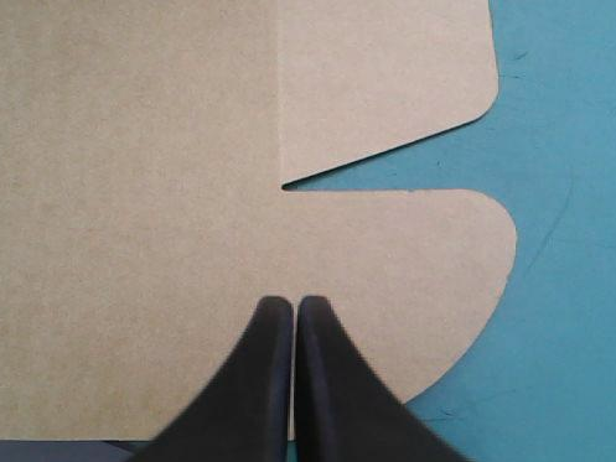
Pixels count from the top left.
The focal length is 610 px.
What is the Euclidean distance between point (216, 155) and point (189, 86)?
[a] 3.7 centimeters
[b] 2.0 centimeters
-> a
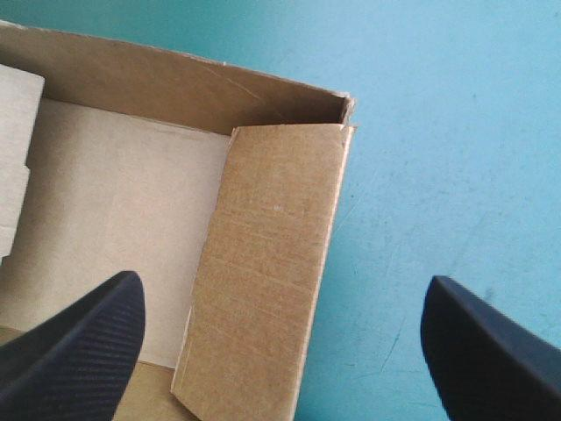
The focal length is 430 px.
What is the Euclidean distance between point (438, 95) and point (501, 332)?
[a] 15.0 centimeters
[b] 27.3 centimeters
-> b
